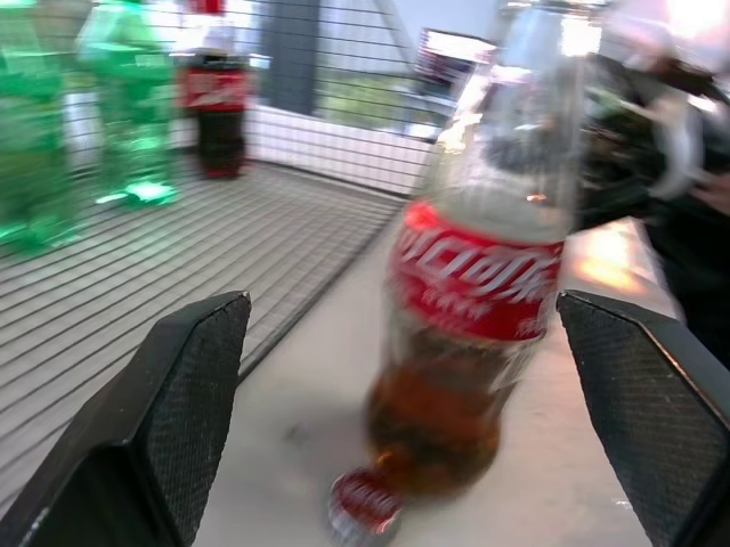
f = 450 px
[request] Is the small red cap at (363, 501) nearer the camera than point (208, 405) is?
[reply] no
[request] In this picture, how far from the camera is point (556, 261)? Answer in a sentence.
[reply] Seen from the camera, point (556, 261) lies at a depth of 13 cm.
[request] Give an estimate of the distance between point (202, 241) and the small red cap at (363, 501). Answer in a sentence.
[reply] Taking depth into account, point (202, 241) and the small red cap at (363, 501) are 23 cm apart.
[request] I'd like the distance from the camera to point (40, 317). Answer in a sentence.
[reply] From the lens, point (40, 317) is about 22 cm away.
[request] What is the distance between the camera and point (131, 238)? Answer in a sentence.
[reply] Measured from the camera, point (131, 238) is 31 cm away.
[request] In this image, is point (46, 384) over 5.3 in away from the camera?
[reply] yes
